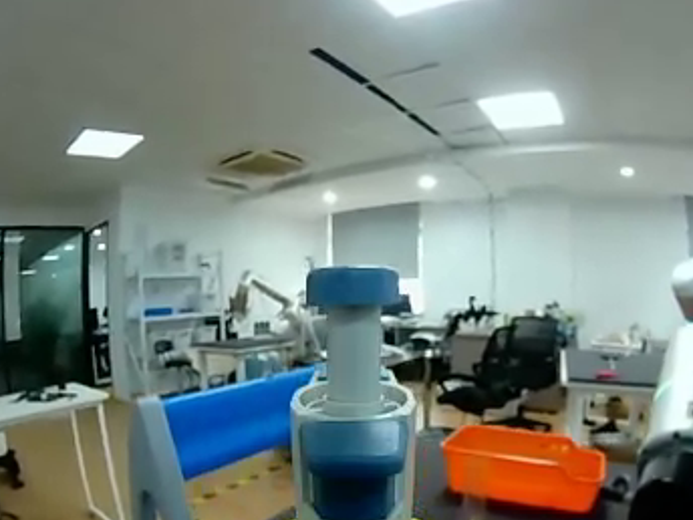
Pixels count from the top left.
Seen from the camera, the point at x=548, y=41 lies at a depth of 83 in.
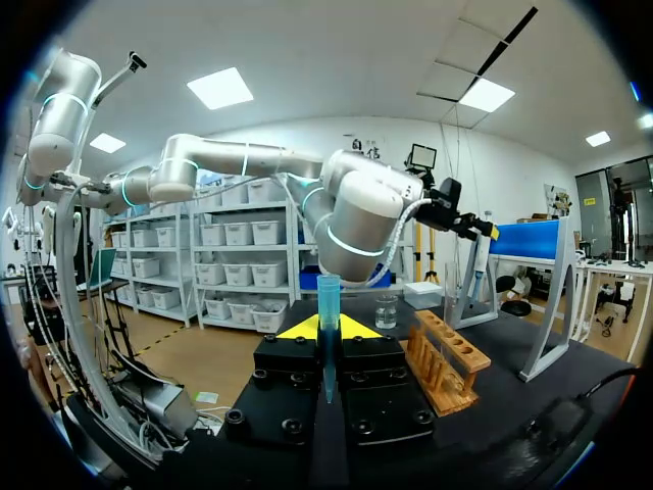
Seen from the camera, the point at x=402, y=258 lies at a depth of 95 in.
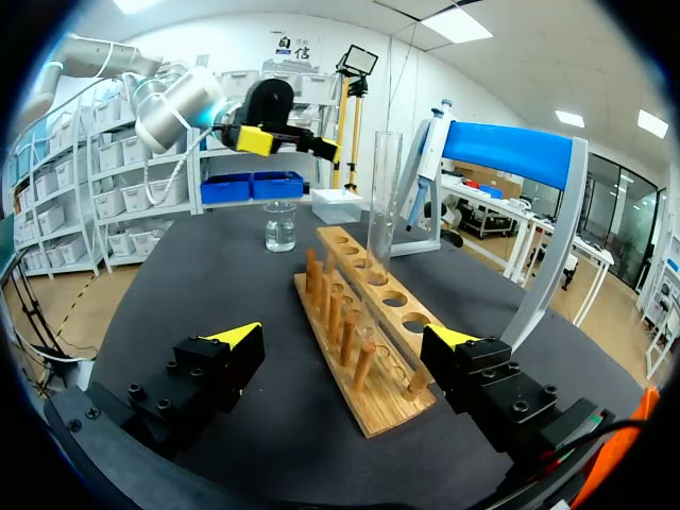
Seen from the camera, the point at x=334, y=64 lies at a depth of 73 in.
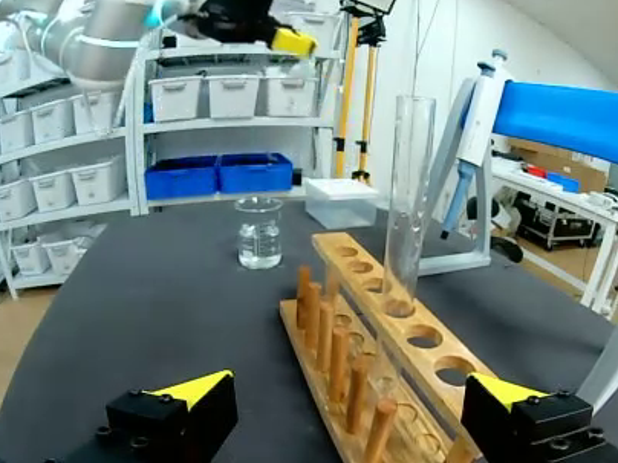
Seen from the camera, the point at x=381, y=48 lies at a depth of 89 in.
